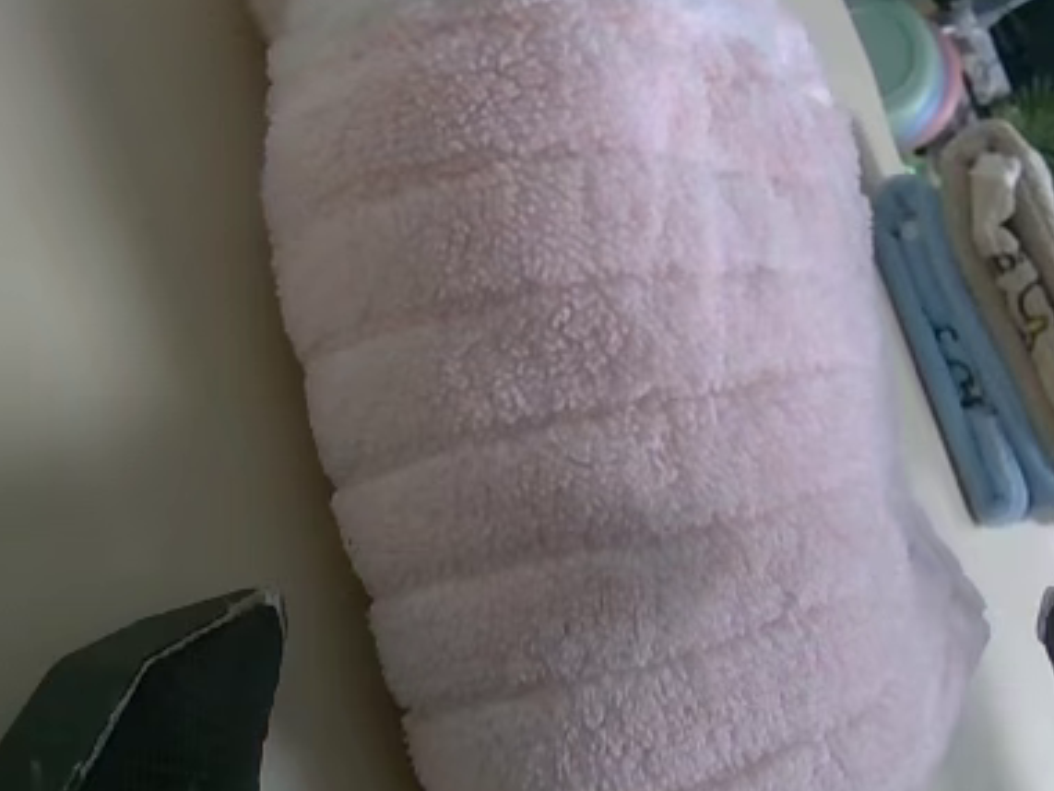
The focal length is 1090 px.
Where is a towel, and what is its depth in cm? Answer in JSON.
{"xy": [1008, 474], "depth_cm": 46.1}
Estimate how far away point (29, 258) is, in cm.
9.2
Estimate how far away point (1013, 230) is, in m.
0.458
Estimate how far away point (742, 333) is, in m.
0.103
